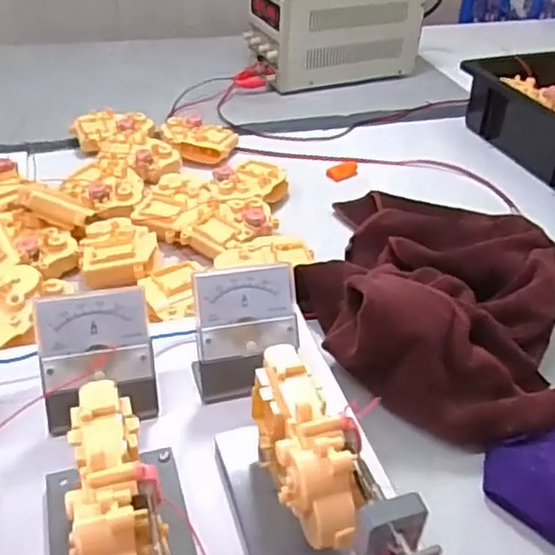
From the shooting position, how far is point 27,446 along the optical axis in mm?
379

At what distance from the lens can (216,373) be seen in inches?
16.04

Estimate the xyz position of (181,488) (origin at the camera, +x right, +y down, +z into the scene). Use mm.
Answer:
(-53, 116, 354)

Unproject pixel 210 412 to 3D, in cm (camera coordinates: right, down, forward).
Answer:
(-4.2, 8.5, 40.2)

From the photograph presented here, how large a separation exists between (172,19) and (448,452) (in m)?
2.314

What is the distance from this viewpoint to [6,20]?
6.545 feet

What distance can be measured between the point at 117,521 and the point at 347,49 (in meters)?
0.892

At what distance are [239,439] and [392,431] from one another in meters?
0.144

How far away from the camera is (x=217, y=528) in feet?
1.107

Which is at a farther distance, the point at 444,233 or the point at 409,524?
the point at 444,233

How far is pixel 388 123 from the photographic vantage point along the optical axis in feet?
3.031

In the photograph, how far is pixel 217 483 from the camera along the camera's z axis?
0.359 m

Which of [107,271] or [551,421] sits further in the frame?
[107,271]

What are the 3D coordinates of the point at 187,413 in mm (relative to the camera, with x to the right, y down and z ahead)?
(-56, 85, 400)

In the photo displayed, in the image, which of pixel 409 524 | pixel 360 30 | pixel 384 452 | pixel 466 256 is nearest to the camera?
pixel 409 524

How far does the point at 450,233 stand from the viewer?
0.648 m

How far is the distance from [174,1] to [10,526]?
2382 mm

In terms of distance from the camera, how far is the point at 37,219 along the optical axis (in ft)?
2.007

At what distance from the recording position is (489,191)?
0.777 metres

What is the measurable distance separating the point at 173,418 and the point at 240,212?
0.993ft

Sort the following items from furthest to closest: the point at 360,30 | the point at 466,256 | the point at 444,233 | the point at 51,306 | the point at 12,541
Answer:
the point at 360,30, the point at 444,233, the point at 466,256, the point at 51,306, the point at 12,541

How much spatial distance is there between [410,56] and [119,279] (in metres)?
0.706

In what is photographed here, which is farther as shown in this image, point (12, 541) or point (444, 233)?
point (444, 233)
